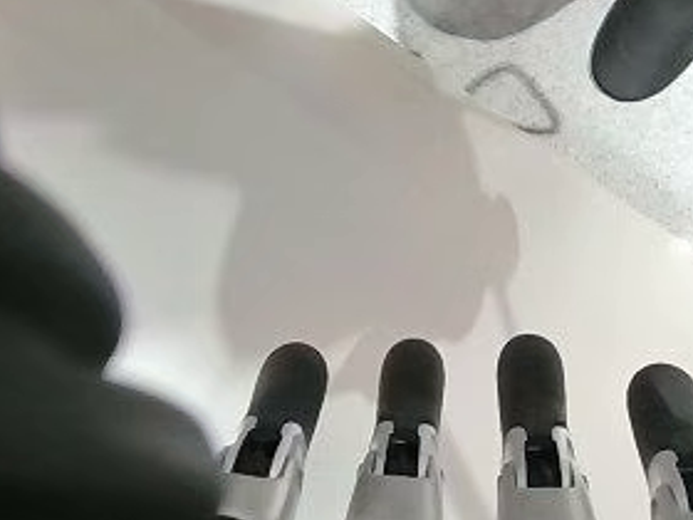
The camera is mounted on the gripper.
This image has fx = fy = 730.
Estimate depth: pixel column 565, row 221.
A) 64.8 centimeters B) 36.8 centimeters
Answer: B
Estimate depth: pixel column 580, row 258.
A) 33.7 centimeters B) 59.3 centimeters
Answer: A
Estimate depth: pixel column 387, row 8.
A) 35.8 centimeters B) 56.6 centimeters
Answer: B
Estimate depth: pixel column 97, row 23.
A) 46.1 centimeters B) 28.9 centimeters
Answer: B
Estimate depth: pixel column 642, row 125.
A) 77.8 centimeters B) 52.5 centimeters C) 115.4 centimeters
Answer: B
Estimate depth: pixel column 667, row 1.
A) 11.9 centimeters B) 49.5 centimeters C) 24.2 centimeters D) 5.8 centimeters
Answer: B
Need depth of pixel column 263, row 87 from the camera.
A) 20.2 centimeters B) 32.2 centimeters
Answer: B
Between pixel column 565, row 221 and pixel column 667, row 1, how far is it?
A) 21.7 centimeters B) 10.5 centimeters C) 5.0 centimeters D) 45.1 centimeters
Answer: A
